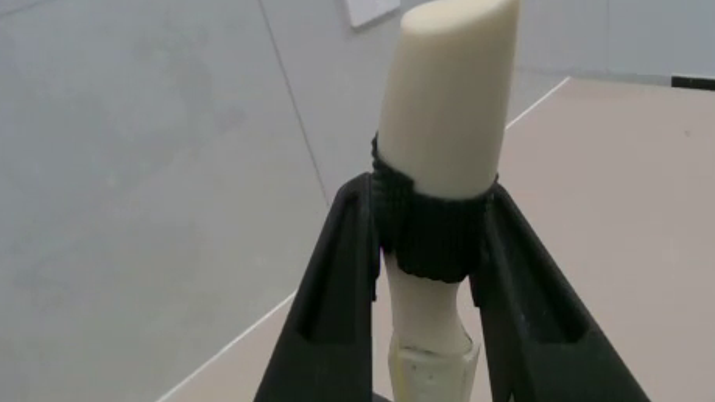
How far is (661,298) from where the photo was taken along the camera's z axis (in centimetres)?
43.3

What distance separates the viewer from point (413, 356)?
12.0 cm

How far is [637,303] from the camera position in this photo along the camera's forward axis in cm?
43.4

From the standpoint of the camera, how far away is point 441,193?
0.093m

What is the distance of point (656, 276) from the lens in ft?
1.488

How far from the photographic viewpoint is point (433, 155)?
0.292ft

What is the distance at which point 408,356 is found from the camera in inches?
4.75

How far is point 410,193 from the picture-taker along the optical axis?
94mm
